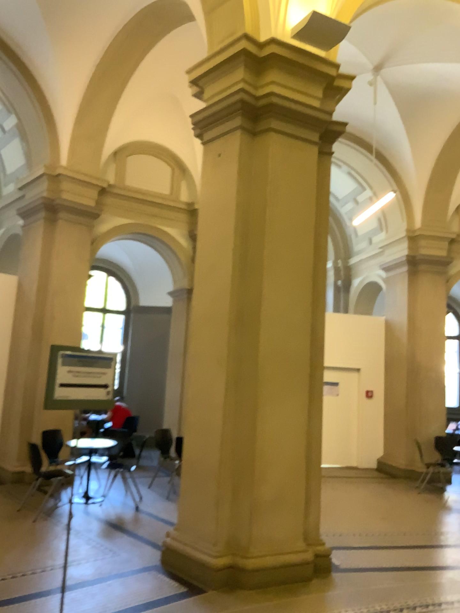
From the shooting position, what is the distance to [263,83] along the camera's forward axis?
15.8 feet

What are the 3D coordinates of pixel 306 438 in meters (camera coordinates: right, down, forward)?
(0.72, 1.29, 4.81)

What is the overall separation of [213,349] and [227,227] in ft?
3.61

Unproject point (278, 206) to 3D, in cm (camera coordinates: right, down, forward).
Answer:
(45, -86, 472)

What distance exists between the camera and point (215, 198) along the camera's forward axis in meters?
4.78

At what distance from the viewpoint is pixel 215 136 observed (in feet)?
15.8

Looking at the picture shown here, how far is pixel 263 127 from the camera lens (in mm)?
4766

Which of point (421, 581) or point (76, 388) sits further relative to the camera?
point (421, 581)

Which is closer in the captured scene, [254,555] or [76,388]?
[76,388]

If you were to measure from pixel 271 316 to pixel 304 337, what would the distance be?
1.51 feet

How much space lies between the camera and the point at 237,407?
176 inches

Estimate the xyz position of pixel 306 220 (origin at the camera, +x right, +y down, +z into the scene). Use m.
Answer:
(0.73, -0.75, 4.87)

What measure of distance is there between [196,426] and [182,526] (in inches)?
33.6

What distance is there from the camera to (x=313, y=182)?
4969 mm

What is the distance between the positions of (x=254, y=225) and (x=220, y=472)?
7.15ft

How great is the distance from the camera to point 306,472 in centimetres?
476

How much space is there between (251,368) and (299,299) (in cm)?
83

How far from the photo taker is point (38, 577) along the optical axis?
4.09m

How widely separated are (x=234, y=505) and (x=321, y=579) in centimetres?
101

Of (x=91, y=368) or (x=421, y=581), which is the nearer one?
(x=91, y=368)

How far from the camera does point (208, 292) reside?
4.68m
